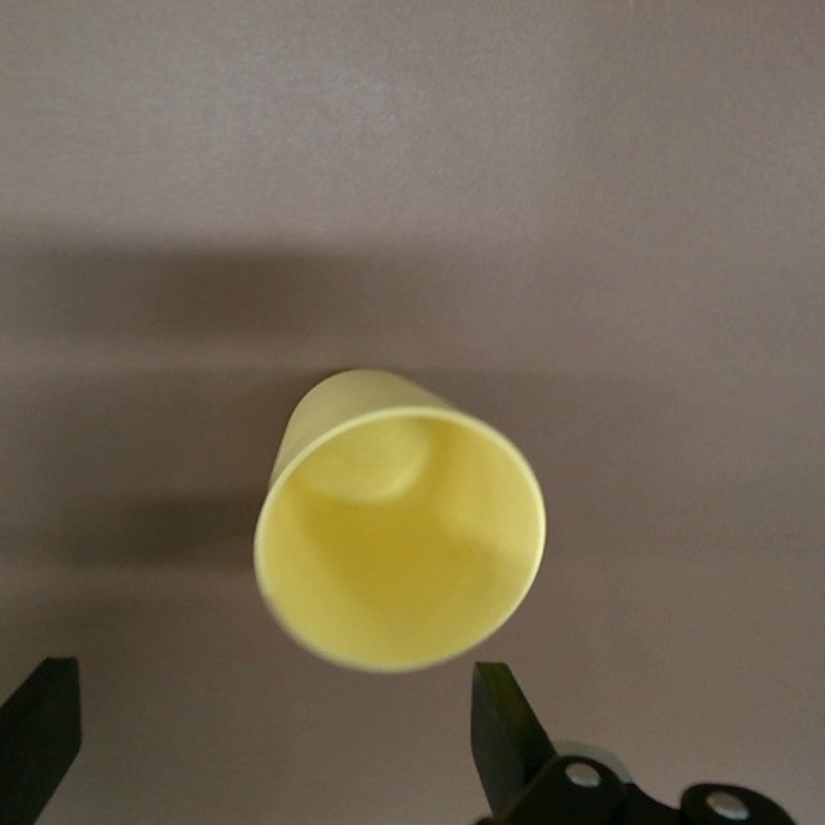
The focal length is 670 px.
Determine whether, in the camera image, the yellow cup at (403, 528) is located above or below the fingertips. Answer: above
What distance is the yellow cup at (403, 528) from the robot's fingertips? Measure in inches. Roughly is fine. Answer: roughly 4 in
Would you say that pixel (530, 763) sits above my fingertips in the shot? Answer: no
